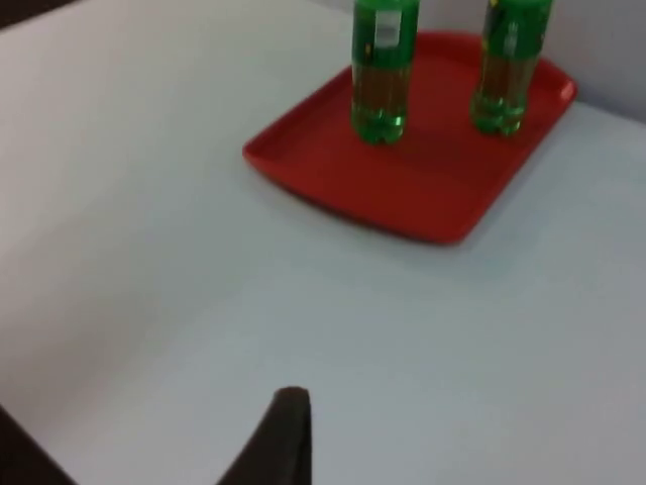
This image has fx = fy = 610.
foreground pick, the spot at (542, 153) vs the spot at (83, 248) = The spot at (83, 248)
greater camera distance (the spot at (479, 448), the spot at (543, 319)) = The spot at (543, 319)
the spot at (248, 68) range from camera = 80 centimeters
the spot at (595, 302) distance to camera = 52 centimeters
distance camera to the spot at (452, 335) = 49 centimeters
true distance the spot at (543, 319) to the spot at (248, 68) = 50 centimeters
